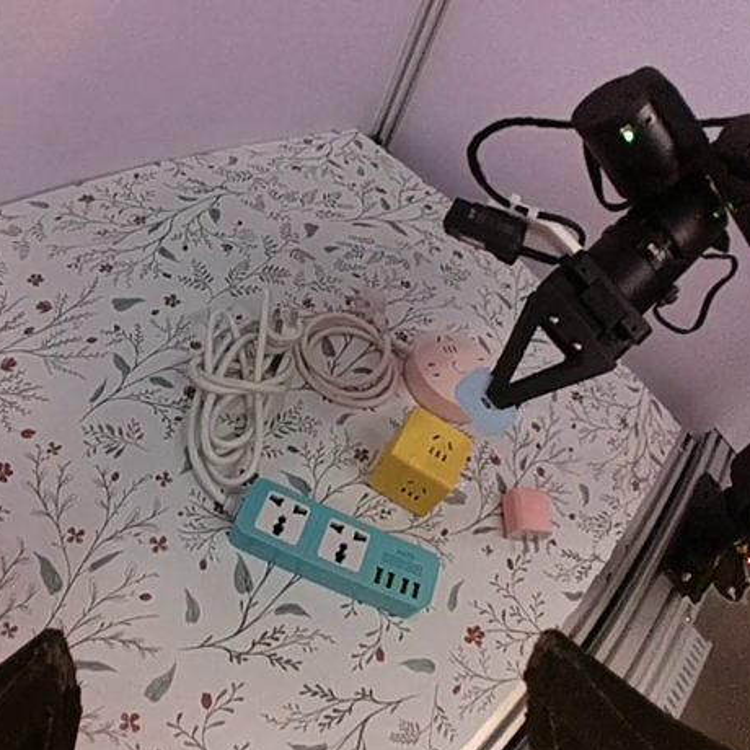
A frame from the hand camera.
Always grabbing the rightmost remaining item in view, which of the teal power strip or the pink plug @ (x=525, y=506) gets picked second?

The teal power strip.

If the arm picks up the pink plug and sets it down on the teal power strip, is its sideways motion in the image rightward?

No.

